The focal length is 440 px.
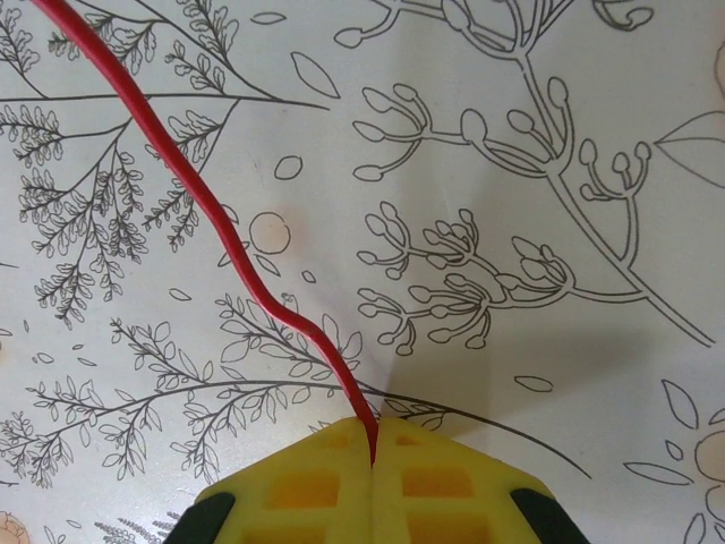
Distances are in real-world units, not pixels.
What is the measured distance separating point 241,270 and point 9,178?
0.07 m

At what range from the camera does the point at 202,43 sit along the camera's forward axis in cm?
8.3

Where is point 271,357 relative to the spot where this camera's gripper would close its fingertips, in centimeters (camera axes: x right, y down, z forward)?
(-2.2, -1.7, 0.4)

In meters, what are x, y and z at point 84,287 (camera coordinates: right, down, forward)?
(-0.069, 0.004, 0.107)

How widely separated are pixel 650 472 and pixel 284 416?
7.4 centimetres

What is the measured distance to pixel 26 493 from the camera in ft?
0.44

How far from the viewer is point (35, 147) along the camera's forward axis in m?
0.10

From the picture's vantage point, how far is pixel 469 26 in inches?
2.77

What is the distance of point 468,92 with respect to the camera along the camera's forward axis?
73mm

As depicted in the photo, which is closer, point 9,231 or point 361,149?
point 361,149

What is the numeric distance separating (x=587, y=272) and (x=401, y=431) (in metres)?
0.04

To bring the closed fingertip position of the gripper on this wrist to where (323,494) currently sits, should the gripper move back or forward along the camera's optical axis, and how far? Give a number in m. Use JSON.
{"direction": "back", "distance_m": 0.022}

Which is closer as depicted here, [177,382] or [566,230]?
[566,230]

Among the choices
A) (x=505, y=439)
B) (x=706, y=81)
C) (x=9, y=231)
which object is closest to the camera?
(x=706, y=81)

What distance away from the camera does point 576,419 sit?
82 millimetres

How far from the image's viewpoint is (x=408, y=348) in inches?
3.46

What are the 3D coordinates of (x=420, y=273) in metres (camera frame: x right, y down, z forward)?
(0.010, 0.000, 0.083)

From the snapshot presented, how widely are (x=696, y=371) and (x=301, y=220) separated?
75mm

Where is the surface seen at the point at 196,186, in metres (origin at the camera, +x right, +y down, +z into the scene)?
(-0.030, -0.015, 0.079)

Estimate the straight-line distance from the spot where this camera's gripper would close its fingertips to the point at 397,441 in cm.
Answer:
1.5

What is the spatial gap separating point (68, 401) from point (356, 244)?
9.5cm

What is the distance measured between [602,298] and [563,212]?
1.6 cm

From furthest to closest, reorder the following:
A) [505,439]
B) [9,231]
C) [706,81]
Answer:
[9,231], [505,439], [706,81]

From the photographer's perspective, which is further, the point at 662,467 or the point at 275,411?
the point at 275,411

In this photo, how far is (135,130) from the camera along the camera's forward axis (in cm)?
9.2

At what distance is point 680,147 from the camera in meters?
0.07

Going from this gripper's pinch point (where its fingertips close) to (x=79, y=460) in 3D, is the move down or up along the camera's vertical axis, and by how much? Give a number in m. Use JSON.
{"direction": "down", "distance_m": 0.018}
